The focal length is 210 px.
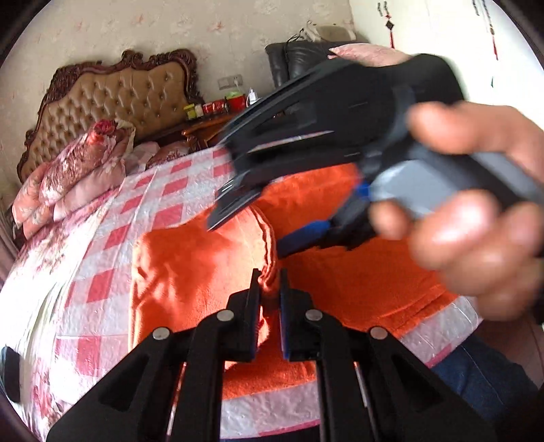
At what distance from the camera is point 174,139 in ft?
4.197

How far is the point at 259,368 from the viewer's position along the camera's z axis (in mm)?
132

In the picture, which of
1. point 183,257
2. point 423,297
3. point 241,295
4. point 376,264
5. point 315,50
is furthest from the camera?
point 315,50

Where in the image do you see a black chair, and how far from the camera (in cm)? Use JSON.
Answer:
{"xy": [289, 65], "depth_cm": 102.7}

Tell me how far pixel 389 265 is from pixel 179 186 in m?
0.386

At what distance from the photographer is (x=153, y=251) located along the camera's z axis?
0.754 feet

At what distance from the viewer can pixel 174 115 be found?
3.933 ft

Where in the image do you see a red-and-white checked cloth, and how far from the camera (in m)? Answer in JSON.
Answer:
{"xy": [163, 190], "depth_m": 0.390}

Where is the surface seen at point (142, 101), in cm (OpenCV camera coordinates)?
(-89.1, -84.7, 107.1)

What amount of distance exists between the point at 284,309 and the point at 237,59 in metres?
1.620

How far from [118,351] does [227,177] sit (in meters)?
0.323

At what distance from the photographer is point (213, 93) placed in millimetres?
1254

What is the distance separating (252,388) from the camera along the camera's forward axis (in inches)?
4.80

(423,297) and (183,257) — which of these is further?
(183,257)

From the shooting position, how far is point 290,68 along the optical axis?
103.9 centimetres

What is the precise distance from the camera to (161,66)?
3.164ft

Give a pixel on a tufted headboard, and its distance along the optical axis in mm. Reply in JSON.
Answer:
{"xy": [112, 99], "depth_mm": 969}

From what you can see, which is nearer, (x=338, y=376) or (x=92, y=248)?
(x=338, y=376)

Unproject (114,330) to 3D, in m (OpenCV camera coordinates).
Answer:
(-0.176, 0.121, 0.162)
